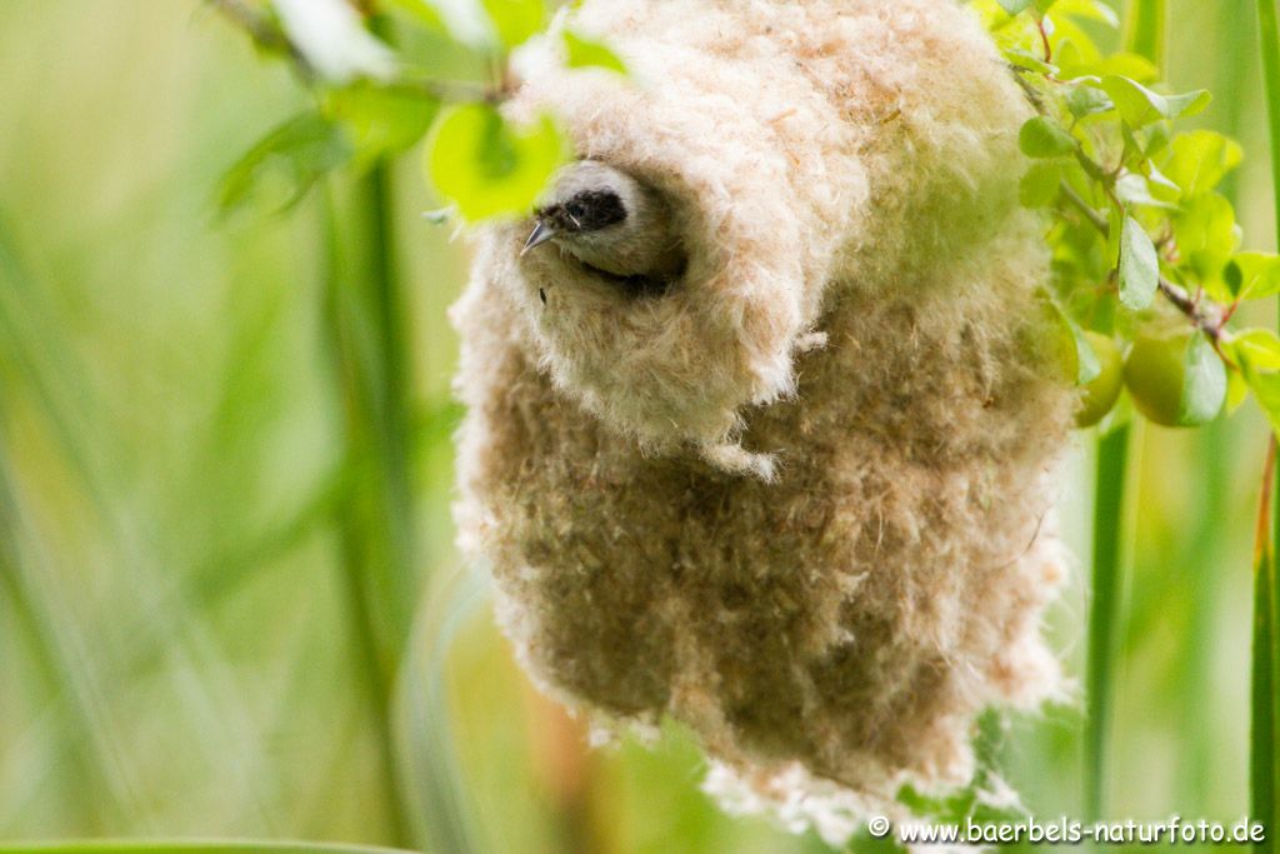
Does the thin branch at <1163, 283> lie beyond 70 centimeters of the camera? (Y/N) N
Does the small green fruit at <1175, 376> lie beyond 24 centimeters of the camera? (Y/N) Y
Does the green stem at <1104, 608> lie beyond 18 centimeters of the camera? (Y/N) Y
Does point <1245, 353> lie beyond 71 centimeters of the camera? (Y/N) N
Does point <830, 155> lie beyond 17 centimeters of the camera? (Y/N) Y
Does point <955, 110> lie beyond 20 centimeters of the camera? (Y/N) Y
